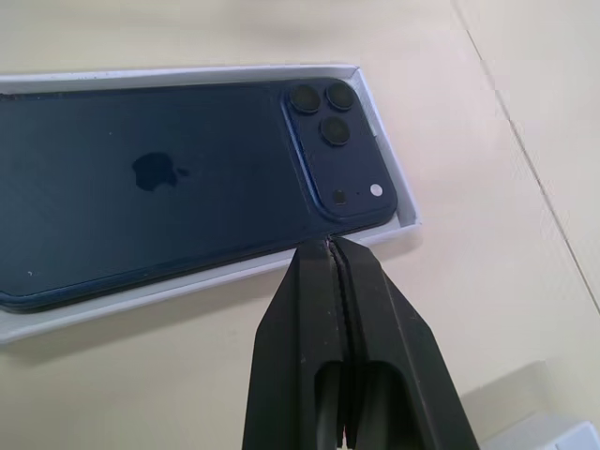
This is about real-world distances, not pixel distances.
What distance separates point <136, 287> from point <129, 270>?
0.008 m

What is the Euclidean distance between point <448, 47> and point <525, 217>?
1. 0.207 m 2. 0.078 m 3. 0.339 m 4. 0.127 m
4

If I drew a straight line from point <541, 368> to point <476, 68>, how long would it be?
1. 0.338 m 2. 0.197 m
2

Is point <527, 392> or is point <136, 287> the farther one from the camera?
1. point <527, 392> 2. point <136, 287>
1

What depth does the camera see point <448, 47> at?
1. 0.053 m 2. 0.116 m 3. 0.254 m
3

